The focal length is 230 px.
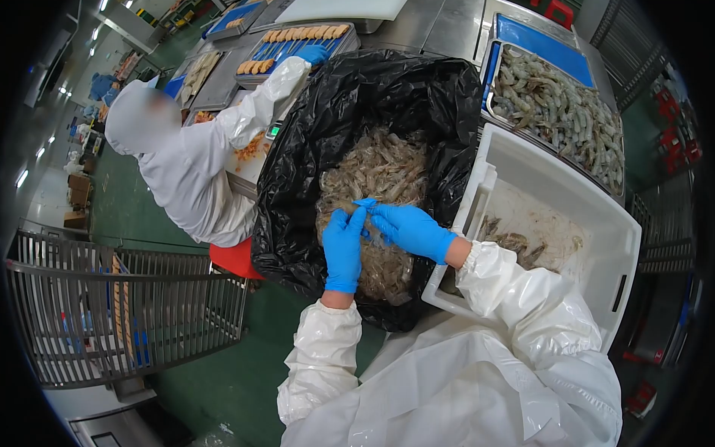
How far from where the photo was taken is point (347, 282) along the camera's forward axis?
0.336m

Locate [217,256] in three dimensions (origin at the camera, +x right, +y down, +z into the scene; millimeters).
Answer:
(-711, 171, 1021)

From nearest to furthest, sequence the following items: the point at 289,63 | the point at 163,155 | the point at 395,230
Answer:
1. the point at 395,230
2. the point at 163,155
3. the point at 289,63

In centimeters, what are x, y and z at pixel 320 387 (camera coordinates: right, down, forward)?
(-5.4, 24.2, 28.0)

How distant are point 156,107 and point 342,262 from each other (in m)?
0.663

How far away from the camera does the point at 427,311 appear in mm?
450

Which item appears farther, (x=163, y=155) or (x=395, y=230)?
(x=163, y=155)

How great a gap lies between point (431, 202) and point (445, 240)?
0.142 m

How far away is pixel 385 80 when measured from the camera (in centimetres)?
47.6

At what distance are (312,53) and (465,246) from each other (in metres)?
0.749

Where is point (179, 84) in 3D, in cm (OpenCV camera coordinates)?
(-132.7, -103.2, 112.0)

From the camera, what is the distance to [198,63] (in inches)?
41.08

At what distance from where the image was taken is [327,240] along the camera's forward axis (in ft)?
1.166

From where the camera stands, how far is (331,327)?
31.9 cm

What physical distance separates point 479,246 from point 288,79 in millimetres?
637

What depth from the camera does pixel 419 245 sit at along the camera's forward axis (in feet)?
1.039

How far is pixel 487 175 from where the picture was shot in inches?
16.41

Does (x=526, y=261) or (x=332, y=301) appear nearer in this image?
(x=332, y=301)

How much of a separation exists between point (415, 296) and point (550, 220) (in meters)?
0.505

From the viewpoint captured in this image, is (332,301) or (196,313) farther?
(196,313)

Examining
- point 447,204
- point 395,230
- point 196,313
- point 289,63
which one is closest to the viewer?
point 395,230

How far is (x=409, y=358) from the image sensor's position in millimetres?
270

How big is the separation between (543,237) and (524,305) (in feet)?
1.401
